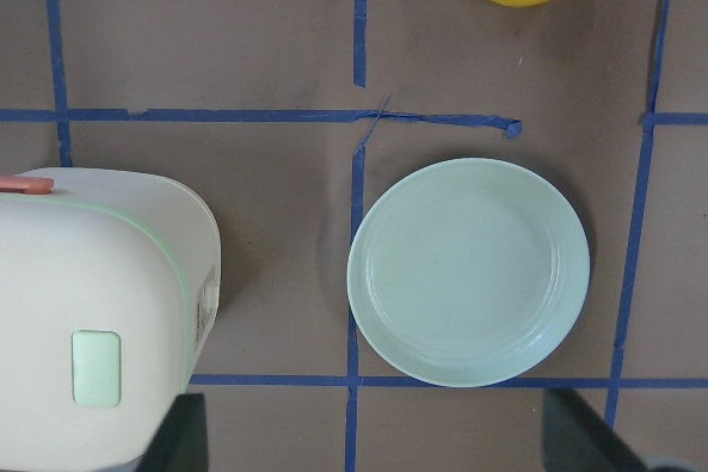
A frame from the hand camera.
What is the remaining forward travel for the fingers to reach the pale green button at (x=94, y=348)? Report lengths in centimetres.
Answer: 13.5 cm.
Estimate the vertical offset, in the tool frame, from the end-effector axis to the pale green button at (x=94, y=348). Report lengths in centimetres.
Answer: Down by 3.3 cm.
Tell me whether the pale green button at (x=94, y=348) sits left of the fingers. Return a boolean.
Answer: True
